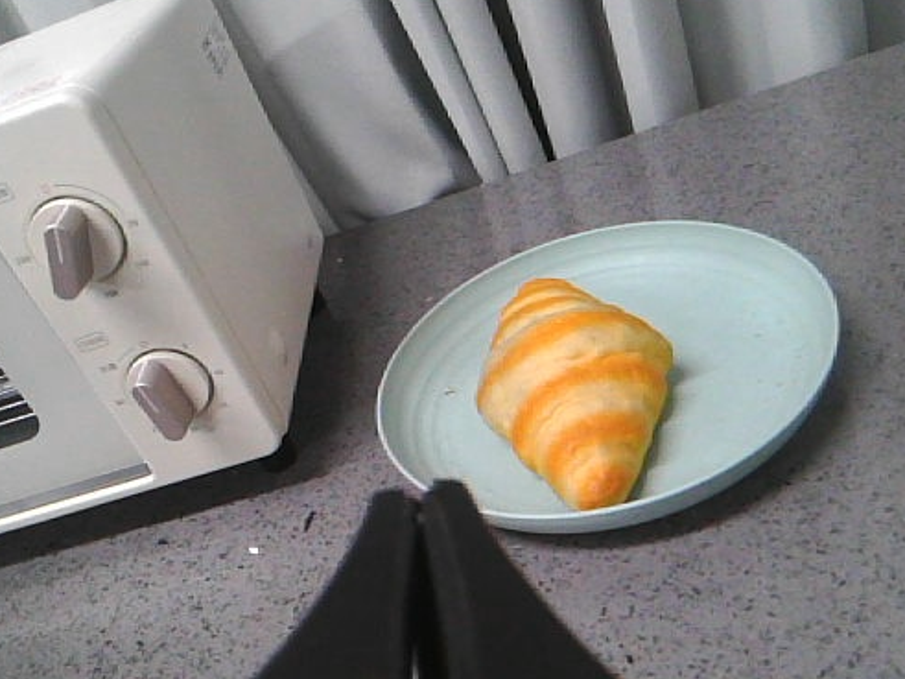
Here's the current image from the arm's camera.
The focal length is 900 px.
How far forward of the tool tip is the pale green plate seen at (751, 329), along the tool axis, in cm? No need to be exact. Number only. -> 27
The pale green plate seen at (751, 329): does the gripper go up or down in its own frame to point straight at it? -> down
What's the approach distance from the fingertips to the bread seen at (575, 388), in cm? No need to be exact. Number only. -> 22
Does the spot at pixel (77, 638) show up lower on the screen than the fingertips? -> yes
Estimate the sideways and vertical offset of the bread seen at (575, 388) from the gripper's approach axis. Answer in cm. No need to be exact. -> right 6; down 8
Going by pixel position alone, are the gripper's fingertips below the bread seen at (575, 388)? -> yes
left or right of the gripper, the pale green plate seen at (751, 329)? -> right
